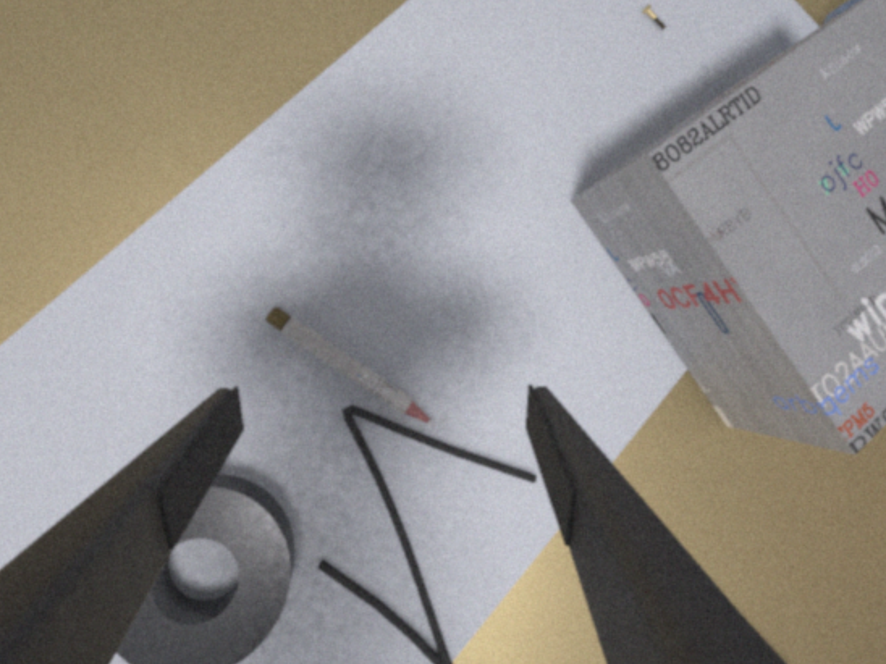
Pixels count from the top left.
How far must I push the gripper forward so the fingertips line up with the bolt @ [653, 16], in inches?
8
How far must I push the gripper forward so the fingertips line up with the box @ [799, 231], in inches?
3
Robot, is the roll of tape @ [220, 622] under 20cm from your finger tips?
Yes
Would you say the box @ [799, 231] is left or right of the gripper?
right
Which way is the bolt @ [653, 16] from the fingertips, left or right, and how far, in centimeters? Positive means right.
14
